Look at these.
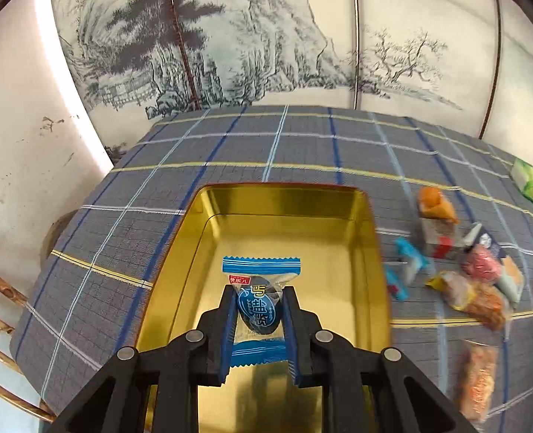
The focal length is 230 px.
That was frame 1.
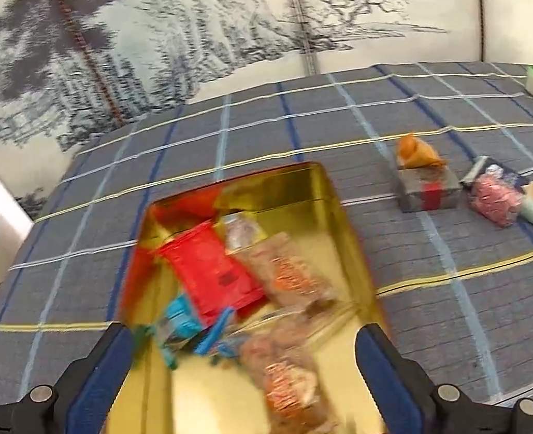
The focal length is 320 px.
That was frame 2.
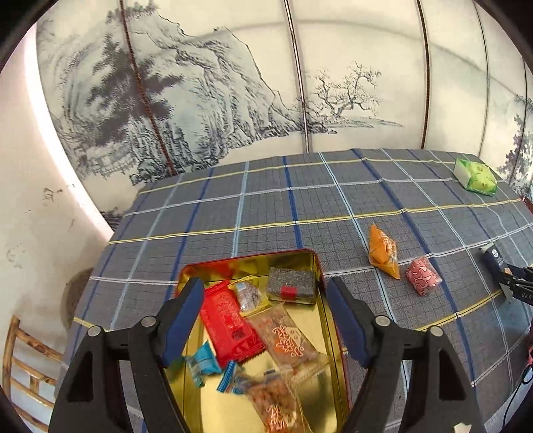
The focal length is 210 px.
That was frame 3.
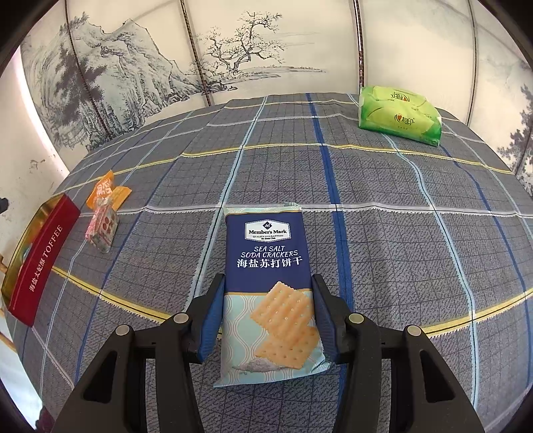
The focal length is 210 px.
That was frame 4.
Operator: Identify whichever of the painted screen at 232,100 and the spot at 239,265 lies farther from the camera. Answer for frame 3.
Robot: The painted screen at 232,100
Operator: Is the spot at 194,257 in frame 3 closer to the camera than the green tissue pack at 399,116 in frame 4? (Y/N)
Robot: N
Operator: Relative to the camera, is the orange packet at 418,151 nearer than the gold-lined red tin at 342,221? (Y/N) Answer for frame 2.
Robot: N
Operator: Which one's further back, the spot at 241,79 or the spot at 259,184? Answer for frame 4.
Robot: The spot at 241,79
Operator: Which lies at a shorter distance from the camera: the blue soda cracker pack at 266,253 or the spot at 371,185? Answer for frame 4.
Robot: The blue soda cracker pack at 266,253
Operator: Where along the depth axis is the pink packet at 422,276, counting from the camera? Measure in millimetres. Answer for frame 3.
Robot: 203 mm
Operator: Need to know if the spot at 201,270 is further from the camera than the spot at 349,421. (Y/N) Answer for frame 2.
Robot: Y
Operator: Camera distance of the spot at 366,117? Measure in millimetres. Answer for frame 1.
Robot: 466 mm
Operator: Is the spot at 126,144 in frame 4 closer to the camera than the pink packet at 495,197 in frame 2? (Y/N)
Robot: N
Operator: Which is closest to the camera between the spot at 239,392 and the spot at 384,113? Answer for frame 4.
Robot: The spot at 239,392
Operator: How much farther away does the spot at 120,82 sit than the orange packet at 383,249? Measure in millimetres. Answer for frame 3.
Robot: 178 mm
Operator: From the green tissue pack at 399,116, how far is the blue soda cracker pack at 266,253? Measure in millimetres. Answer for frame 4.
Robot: 270 mm
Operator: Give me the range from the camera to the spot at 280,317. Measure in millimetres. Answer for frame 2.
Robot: 209 mm
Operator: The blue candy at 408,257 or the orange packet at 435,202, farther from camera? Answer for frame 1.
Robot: The orange packet
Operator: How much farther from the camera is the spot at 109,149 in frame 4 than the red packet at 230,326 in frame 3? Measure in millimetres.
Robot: 245 mm
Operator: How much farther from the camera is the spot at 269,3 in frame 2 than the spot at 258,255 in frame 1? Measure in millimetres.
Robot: 374 mm
